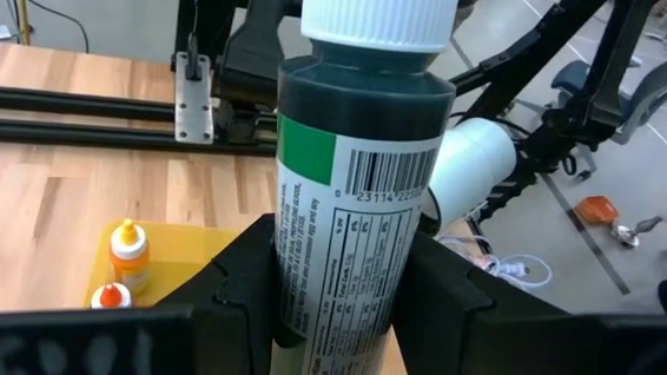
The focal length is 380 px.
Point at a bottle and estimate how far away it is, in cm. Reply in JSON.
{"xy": [364, 104], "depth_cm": 6.0}
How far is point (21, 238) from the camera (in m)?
0.387
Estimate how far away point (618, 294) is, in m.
1.836
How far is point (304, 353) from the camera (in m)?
0.083
